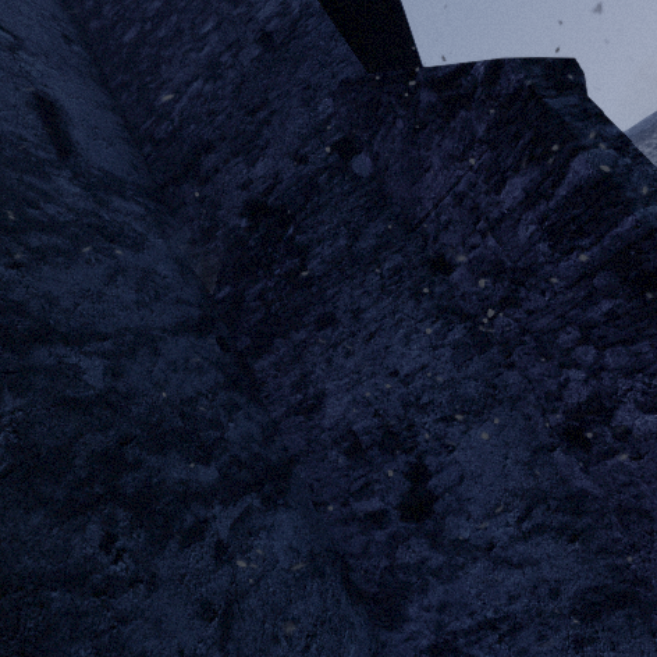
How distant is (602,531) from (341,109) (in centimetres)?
381

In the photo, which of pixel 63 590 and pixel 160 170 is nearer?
pixel 63 590

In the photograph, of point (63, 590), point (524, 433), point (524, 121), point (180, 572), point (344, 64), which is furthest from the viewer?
point (344, 64)

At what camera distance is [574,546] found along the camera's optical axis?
3128mm

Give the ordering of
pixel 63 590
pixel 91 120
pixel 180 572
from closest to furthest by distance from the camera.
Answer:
pixel 63 590 → pixel 180 572 → pixel 91 120

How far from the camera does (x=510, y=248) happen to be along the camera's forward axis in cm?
289

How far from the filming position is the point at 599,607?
10.1 feet

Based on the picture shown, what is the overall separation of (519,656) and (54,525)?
3.13 metres

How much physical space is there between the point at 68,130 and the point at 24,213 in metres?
1.38

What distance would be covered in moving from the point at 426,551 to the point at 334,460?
985 mm

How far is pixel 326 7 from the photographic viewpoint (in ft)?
13.4

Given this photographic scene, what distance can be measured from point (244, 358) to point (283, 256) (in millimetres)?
1020

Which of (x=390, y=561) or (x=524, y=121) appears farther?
(x=390, y=561)

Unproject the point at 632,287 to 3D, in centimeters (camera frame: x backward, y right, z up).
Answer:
(-233, 169, 23)

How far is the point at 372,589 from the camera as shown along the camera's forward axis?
3.76 meters

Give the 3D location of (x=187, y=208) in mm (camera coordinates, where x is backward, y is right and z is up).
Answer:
(-4606, -1441, 1258)

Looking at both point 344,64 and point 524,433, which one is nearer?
point 524,433

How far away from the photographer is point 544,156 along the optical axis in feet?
8.05

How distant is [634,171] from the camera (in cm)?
240

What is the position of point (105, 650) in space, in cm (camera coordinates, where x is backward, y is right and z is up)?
(-219, -96, -139)

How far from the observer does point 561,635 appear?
125 inches

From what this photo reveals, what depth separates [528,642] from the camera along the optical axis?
3.27m

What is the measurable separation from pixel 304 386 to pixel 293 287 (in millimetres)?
887
